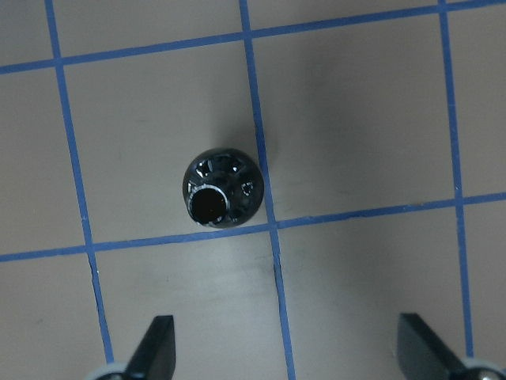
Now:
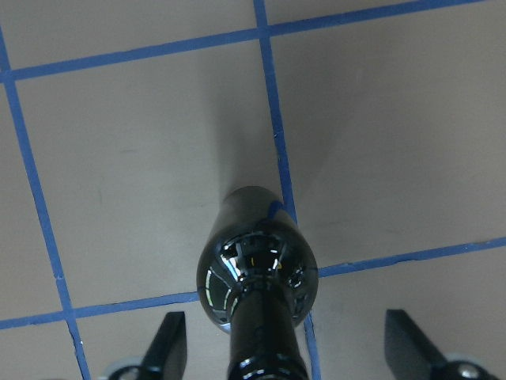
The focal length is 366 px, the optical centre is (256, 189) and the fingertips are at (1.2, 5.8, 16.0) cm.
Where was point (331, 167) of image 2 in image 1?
[296, 139]
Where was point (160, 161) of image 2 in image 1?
[166, 129]
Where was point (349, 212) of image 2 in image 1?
[310, 175]
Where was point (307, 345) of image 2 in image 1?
[275, 283]
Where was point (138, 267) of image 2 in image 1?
[146, 212]
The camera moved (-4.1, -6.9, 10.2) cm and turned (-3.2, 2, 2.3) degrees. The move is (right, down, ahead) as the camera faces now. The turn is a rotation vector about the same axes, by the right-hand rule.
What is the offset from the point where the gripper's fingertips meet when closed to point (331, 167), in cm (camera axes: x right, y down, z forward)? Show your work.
In image 1: (296, 139)
Lens distortion: small
Without the rotation = (296, 139) rotated by (3.2, -2, -2.3) degrees = (281, 117)
Shift in x = 281 - 331 = -50 px
Pixels from centre = 281 - 256 = 25 px
Depth = (focal length * move right - pixels from centre * move ahead) / shift = (366 * (-4.1) - 25 * 10.2) / (-50) = (-1500.6 - 255) / (-50) = -1755.6 / (-50) = 35.1 cm
Right of the camera = (x - centre x) * depth / focal length = (331 - 256) * 35.1 / 366 = 7.2 cm
Down from the camera = (y - centre y) * depth / focal length = (167 - 189) * 35.1 / 366 = -2.1 cm
Offset = (right, down, depth) - fingertips = (7.2, -2.1, 35.1) - (1.2, 5.8, 16.0) = (6.0, -7.9, 19.1) cm
Between the fingers? no
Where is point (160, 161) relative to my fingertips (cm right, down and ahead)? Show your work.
In image 1: (166, 129)
Lens distortion: small
Without the rotation = (166, 129) rotated by (3.2, -2, -2.3) degrees = (148, 111)
Shift in y = 111 - 161 = -50 px
Pixels from centre = 111 - 189 = -78 px
Depth = (focal length * move down - pixels from centre * move ahead) / shift = (366 * (-6.9) - (-78) * 10.2) / (-50) = (-2525.4 - (-795.6)) / (-50) = -1729.8 / (-50) = 34.6 cm
Right of the camera = (x - centre x) * depth / focal length = (160 - 256) * 34.6 / 366 = -9.1 cm
Down from the camera = (y - centre y) * depth / focal length = (161 - 189) * 34.6 / 366 = -2.6 cm
Offset = (right, down, depth) - fingertips = (-9.1, -2.6, 34.6) - (1.2, 5.8, 16.0) = (-10.3, -8.4, 18.6) cm
Between the fingers? no
